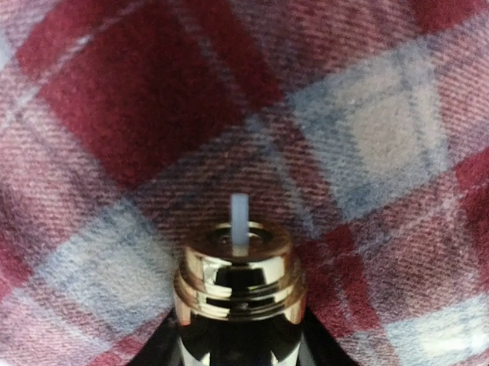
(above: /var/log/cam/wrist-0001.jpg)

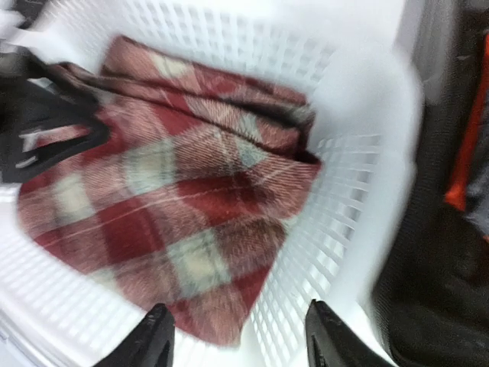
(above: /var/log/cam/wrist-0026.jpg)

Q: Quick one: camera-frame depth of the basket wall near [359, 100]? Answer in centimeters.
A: 13.6 cm
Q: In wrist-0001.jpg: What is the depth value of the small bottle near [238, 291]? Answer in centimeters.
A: 5.7 cm
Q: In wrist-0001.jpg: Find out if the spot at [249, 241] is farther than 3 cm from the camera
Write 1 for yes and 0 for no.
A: 1
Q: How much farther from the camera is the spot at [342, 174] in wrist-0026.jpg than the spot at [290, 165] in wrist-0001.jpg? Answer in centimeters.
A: 7.7 cm
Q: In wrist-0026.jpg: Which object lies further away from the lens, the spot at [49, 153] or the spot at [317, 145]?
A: the spot at [317, 145]
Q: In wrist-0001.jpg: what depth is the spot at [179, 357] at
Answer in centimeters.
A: 6.6 cm
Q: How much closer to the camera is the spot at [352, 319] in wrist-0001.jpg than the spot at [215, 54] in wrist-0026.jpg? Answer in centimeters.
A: 8.5 cm
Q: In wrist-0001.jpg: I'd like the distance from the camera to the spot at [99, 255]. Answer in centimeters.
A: 6.7 cm
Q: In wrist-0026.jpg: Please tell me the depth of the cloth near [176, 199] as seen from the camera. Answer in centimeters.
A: 18.8 cm
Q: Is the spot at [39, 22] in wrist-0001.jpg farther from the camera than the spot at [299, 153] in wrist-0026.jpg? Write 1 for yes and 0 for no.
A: 0
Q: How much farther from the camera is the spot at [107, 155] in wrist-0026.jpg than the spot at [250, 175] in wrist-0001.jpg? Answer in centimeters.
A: 13.2 cm
